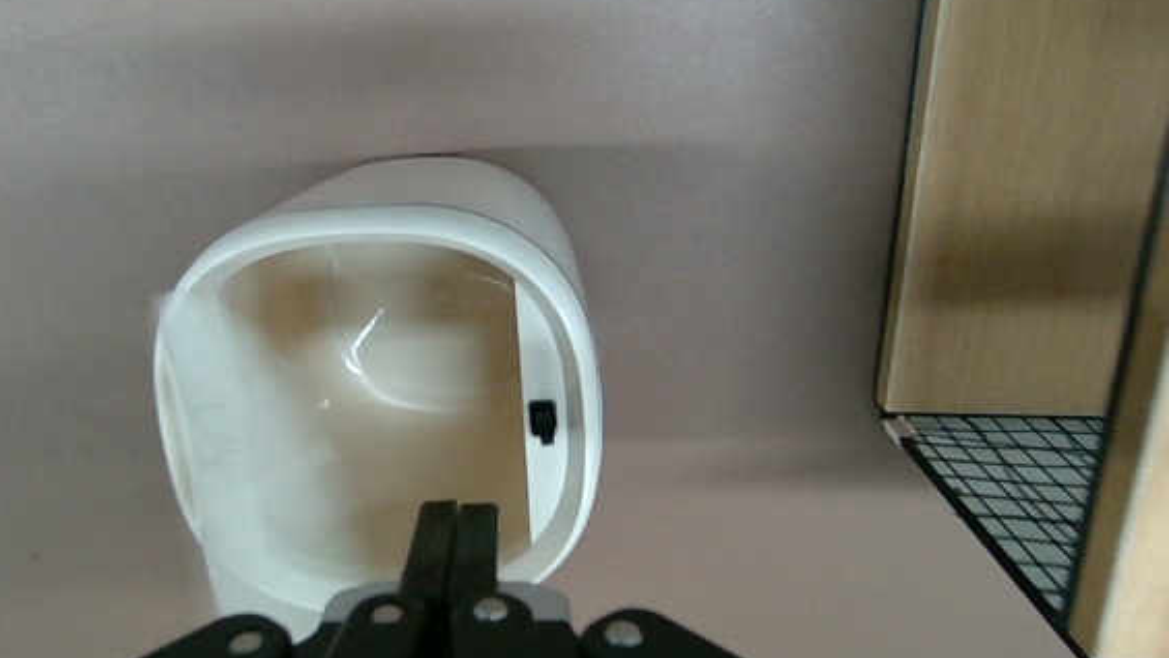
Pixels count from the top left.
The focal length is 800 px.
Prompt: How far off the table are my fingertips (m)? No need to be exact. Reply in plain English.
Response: The fingertips are 0.21 m off the table.

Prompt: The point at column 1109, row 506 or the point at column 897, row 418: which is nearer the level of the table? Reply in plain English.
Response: The one that's lower is the point at column 897, row 418.

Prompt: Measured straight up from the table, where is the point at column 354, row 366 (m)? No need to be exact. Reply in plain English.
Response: The point at column 354, row 366 is 0.00 m above the table.

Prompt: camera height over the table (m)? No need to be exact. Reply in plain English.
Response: The lens's height over the table is 0.34 m.

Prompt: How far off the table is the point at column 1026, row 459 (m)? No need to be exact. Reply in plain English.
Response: The point at column 1026, row 459 is 0.04 m above the table.

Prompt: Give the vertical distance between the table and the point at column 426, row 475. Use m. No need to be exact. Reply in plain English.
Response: Measured up from the table, the point at column 426, row 475 is at 0.05 m.

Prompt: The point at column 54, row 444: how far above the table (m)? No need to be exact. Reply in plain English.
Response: Measured up from the table, the point at column 54, row 444 is at 0.00 m.

